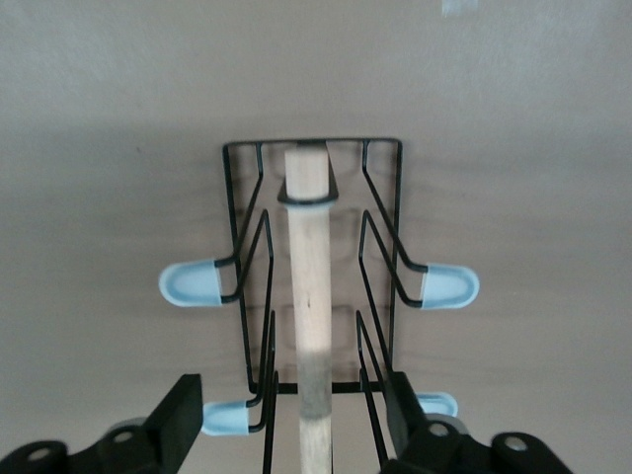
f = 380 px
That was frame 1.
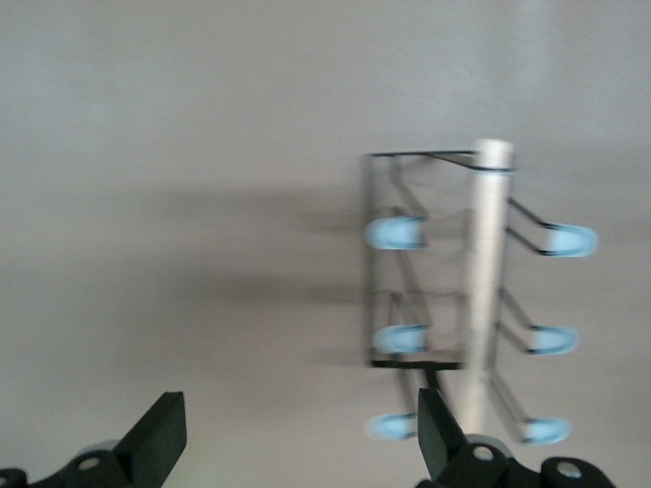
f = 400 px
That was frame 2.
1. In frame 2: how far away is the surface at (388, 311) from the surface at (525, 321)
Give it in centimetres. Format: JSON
{"value_cm": 14.2}
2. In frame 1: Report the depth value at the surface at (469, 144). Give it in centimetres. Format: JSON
{"value_cm": 28.4}
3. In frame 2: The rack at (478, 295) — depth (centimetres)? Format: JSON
{"value_cm": 40.4}
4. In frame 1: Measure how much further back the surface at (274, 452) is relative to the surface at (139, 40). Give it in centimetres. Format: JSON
{"value_cm": 13.6}
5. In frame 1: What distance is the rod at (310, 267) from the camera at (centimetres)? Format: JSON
{"value_cm": 12.7}
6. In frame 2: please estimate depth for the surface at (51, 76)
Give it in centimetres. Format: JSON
{"value_cm": 38.8}
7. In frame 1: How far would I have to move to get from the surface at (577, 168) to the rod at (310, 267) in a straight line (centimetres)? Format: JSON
{"value_cm": 26.5}
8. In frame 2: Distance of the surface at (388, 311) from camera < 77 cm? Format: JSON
{"value": true}
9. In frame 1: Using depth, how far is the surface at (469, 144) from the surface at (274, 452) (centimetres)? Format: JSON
{"value_cm": 35.0}
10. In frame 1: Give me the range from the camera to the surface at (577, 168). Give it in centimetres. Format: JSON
{"value_cm": 29.0}
